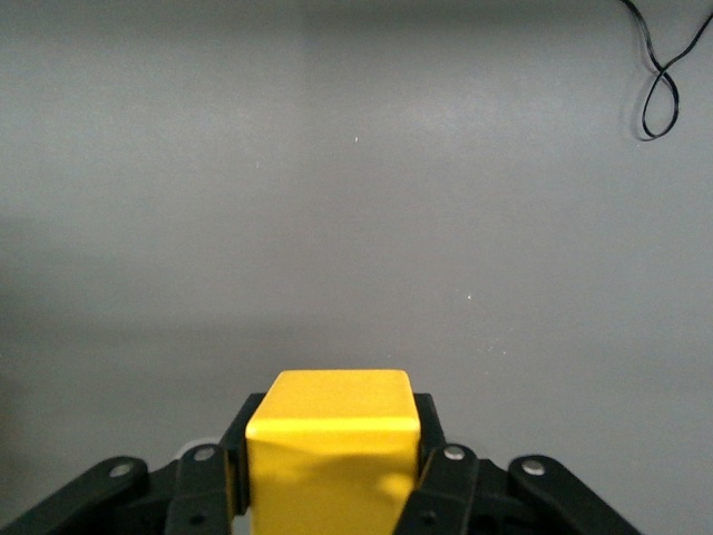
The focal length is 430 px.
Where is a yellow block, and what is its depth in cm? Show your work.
Location: (332, 435)
Edge pixels: (247, 452), (417, 452)
Size in pixels = 417 - 247 = 170 px
True size: about 4.8 cm
Distance from the camera = focal length * true size / size in pixels = 430 * 4.8 / 170 = 12.1 cm
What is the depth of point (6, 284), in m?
0.559
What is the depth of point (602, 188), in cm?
50.6
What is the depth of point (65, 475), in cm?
60.2
